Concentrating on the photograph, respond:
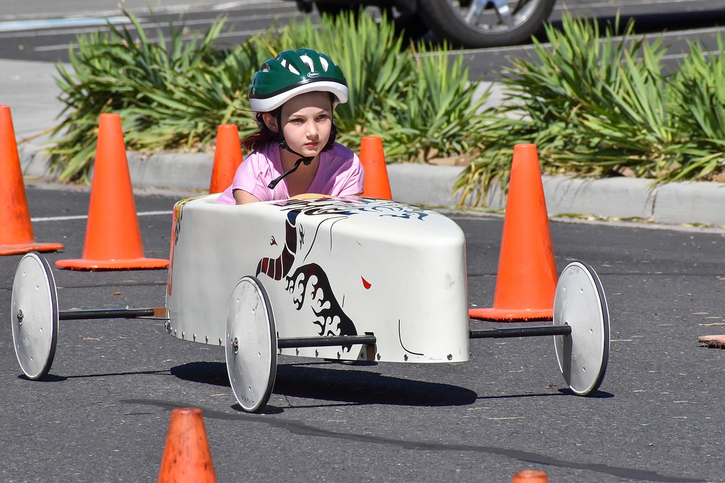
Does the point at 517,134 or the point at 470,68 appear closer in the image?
the point at 517,134

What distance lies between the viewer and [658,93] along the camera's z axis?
19.3 meters

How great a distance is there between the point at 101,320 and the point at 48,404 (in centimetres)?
317

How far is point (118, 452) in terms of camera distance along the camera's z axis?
7.26 m

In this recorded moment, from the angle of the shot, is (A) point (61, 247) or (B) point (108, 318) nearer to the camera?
(B) point (108, 318)

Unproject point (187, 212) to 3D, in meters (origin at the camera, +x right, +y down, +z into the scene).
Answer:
(-0.66, -0.11, 9.29)

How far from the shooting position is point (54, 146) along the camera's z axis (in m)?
23.4

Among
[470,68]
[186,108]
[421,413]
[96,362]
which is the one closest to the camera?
[421,413]

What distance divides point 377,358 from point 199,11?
45548 mm

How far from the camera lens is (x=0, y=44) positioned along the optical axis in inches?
1630

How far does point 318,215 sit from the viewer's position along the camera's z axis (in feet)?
27.1

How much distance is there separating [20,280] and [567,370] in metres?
2.21

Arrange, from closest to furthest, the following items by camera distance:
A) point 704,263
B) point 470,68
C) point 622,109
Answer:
1. point 704,263
2. point 622,109
3. point 470,68

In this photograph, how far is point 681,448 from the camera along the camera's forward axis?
7.29 metres

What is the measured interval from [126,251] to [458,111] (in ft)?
23.1

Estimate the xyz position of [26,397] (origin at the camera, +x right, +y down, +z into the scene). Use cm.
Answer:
(-117, 54, 859)

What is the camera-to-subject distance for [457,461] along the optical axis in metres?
7.07

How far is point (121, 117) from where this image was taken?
76.1ft

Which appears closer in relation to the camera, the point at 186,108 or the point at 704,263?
the point at 704,263

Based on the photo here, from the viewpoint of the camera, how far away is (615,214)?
695 inches

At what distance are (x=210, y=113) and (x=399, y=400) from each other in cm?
1395

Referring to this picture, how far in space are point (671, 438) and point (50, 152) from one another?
15823 millimetres

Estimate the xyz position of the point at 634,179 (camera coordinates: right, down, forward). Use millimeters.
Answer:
(1964, -449, 17812)
